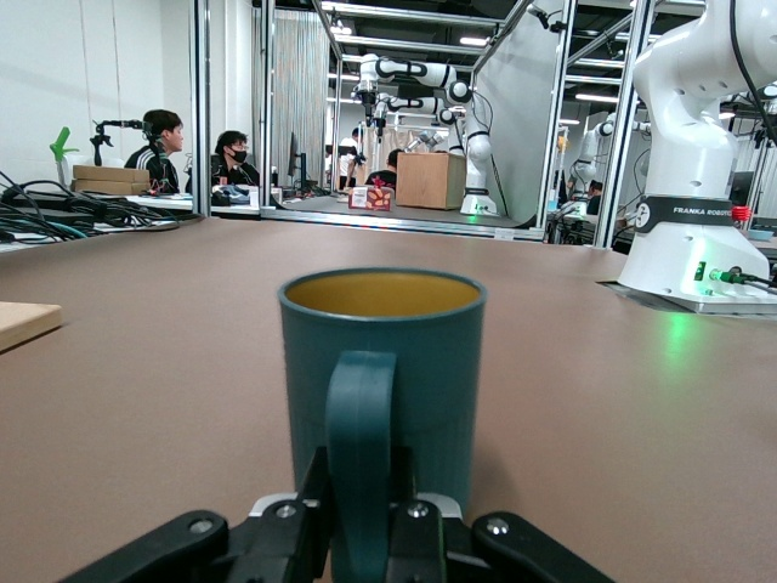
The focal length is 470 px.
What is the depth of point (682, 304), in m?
0.643
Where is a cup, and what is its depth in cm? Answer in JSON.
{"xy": [381, 340], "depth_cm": 14.6}
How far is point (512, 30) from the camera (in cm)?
260.1
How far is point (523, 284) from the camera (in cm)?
73.9
